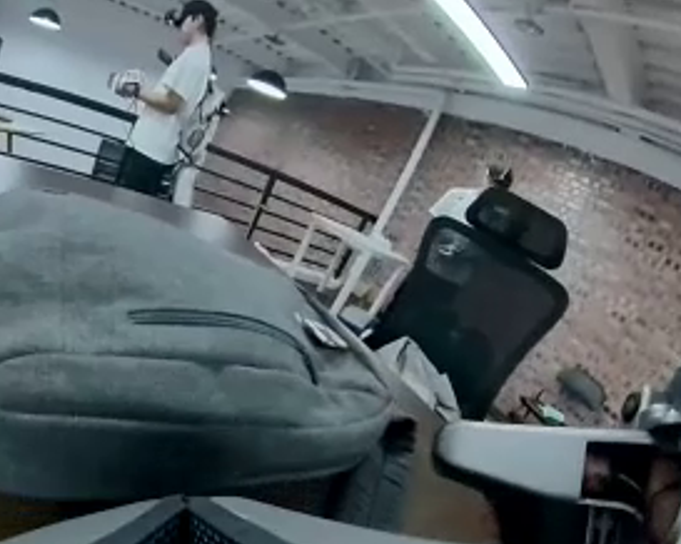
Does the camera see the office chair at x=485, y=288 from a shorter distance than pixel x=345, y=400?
No.
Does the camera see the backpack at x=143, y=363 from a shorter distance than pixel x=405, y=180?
Yes.
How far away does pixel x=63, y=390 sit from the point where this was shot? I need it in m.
0.15
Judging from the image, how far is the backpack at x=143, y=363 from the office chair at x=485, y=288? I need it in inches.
50
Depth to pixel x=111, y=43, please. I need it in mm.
4234
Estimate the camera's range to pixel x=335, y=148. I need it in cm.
505
